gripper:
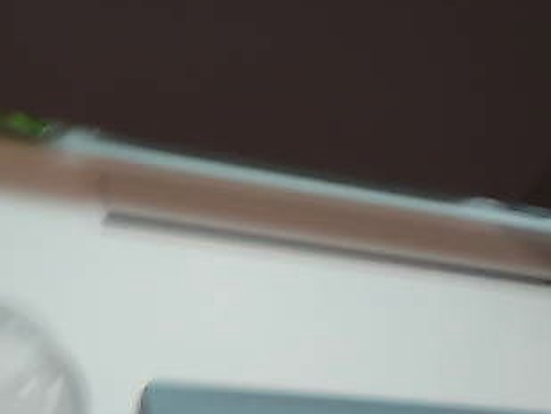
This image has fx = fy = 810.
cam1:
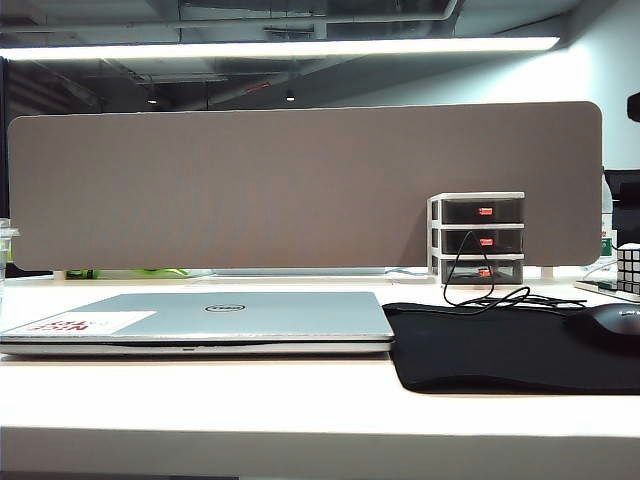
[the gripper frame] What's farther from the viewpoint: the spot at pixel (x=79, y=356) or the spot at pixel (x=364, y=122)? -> The spot at pixel (x=364, y=122)
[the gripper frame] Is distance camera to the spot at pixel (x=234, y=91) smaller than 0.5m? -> Nope
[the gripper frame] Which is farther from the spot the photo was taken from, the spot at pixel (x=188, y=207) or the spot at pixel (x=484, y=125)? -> The spot at pixel (x=484, y=125)
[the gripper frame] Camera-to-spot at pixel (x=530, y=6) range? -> 0.679m
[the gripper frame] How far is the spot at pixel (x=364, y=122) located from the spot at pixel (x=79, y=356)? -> 0.380m
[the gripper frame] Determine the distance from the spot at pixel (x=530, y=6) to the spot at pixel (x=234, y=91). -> 0.247m
